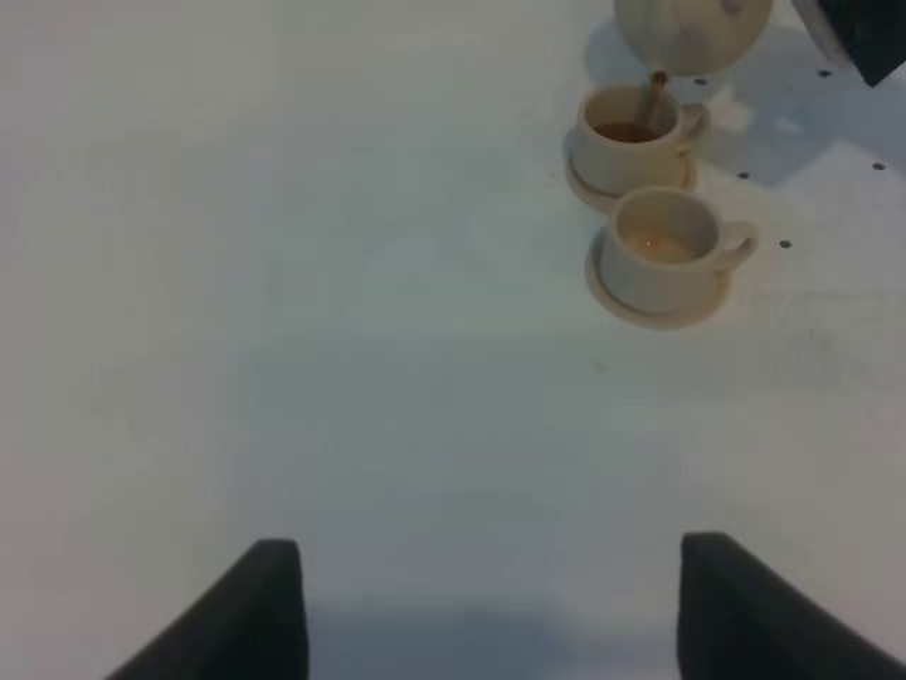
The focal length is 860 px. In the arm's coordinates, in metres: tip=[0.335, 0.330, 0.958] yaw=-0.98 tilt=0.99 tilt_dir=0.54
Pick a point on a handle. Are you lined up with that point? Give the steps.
Handle: at (697, 114)
Spot straight below the gripper: below the picture
Error right in the picture ≈ 0.133 m
Error up in the picture ≈ 0.296 m
Picture right, in the arm's axes = (cos(yaw), sin(yaw)) = (cos(-0.98), sin(-0.98)) = (0.557, -0.830)
Picture up, in the arm's axes = (-sin(yaw), cos(yaw)) = (0.830, 0.557)
Move = error right × picture right + error up × picture up = 0.133 × (0.557, -0.830) + 0.296 × (0.830, 0.557) = (0.320, 0.054) m
New position = tip + move = (0.335, 0.330) + (0.320, 0.054) = (0.655, 0.384) m
Distance to move = √(0.320² + 0.054²) = 0.325 m
Lined up (within 0.02 m)? 0.325 ≥ 0.02, so no
